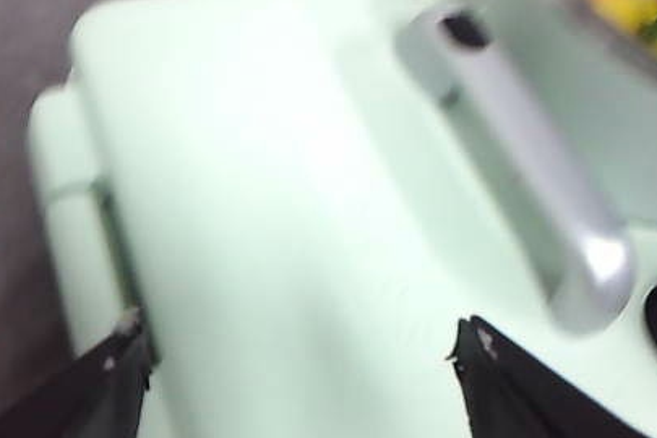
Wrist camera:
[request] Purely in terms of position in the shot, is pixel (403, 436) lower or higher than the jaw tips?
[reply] lower
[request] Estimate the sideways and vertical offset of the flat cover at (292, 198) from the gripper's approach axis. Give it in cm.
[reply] left by 0.5 cm, down by 3.8 cm
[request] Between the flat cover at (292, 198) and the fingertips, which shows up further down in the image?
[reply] the fingertips
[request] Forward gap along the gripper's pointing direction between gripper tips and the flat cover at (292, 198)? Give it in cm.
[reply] around 15.1 cm
